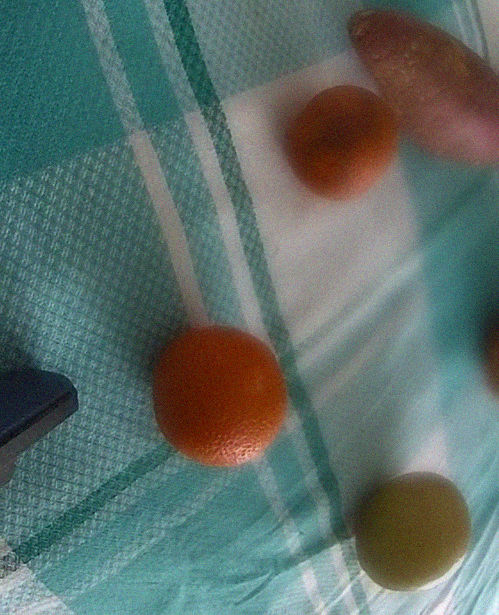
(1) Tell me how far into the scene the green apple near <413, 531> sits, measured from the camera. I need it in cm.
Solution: about 19.9 cm
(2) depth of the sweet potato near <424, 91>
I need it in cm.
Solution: about 15.7 cm
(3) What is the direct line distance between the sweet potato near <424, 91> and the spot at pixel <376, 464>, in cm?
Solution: about 14.5 cm
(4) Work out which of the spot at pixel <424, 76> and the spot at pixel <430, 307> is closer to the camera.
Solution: the spot at pixel <424, 76>
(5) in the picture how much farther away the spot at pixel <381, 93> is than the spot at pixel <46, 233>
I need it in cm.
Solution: about 5.6 cm
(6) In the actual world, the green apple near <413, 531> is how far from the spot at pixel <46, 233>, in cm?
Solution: about 17.4 cm
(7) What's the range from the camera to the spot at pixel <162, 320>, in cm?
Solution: about 13.6 cm
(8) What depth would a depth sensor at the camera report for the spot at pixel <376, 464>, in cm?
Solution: about 21.8 cm
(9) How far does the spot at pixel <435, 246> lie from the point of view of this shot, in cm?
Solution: about 21.7 cm
